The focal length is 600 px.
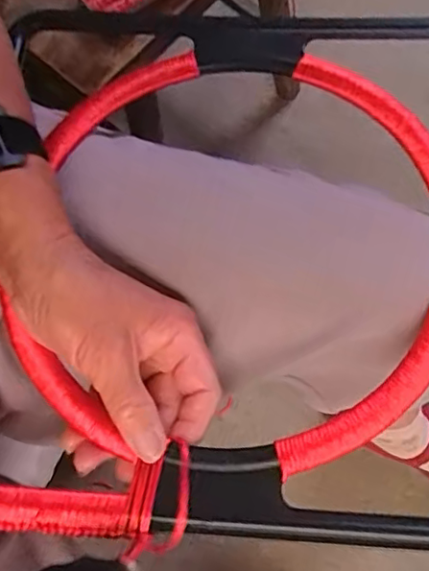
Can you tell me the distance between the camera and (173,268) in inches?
13.88

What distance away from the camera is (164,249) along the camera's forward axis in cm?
35.5

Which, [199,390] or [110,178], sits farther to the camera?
[110,178]

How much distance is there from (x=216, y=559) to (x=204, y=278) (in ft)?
1.797

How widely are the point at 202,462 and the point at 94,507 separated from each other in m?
0.060

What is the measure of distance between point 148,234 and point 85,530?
166 millimetres

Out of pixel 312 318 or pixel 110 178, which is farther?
pixel 110 178

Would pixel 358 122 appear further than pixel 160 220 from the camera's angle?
Yes

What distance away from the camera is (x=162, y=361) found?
0.333 m

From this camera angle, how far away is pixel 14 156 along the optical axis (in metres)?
0.323

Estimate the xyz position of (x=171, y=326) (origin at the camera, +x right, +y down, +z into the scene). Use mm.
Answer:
(-23, 23, 324)

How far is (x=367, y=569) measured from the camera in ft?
2.459

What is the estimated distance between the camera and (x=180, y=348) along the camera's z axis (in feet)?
1.076

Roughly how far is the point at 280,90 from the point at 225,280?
0.690 m

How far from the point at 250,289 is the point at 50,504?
158mm

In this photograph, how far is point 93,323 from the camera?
30.2cm

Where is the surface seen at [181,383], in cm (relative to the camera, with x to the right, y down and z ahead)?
(-1.8, 5.5, 33.1)

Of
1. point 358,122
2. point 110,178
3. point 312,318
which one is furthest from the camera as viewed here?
point 358,122

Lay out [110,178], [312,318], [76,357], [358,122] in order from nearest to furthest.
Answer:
[76,357] < [312,318] < [110,178] < [358,122]

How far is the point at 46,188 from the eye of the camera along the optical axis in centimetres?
32.6

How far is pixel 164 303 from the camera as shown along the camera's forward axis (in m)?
0.329

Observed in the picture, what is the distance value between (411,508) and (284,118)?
0.639 m

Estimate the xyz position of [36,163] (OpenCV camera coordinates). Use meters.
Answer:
(-0.094, -0.064, 0.331)
